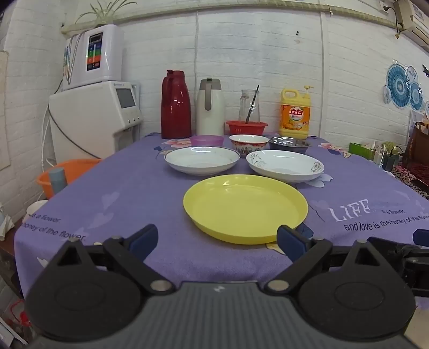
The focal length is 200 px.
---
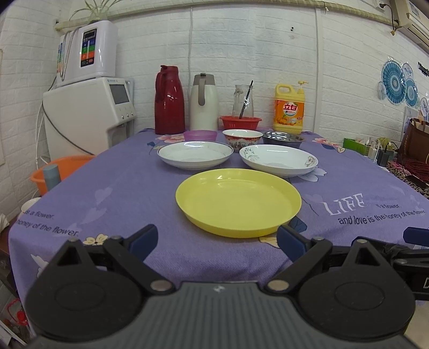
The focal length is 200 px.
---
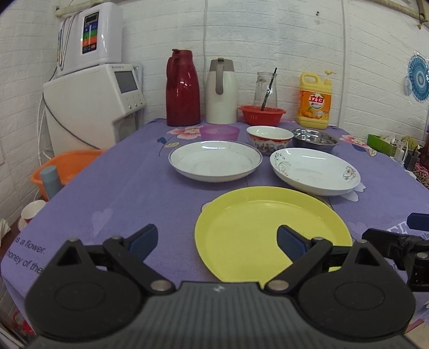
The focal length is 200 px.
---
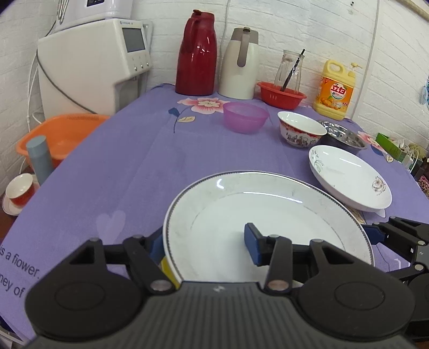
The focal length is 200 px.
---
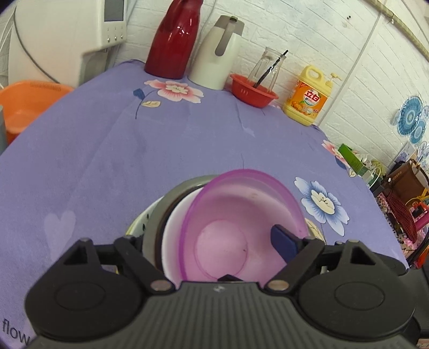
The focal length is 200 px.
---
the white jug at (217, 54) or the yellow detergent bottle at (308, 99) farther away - the yellow detergent bottle
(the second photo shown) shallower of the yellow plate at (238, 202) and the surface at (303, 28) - the yellow plate at (238, 202)
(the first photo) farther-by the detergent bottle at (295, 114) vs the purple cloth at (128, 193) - 50.4 centimeters
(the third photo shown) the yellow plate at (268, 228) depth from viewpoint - 23.4 centimeters
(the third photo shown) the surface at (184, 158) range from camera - 39.0 centimeters
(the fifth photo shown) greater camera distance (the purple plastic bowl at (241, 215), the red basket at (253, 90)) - the red basket
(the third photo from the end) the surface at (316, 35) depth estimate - 66.1 centimeters
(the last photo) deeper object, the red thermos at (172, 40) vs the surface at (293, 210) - the red thermos at (172, 40)
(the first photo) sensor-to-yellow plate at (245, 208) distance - 29.3 centimeters
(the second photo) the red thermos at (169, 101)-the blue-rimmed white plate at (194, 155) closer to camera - the blue-rimmed white plate
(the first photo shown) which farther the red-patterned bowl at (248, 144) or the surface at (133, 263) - the red-patterned bowl at (248, 144)
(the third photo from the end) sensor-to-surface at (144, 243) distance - 11.2 centimeters
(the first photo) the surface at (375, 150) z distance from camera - 83.5 centimeters
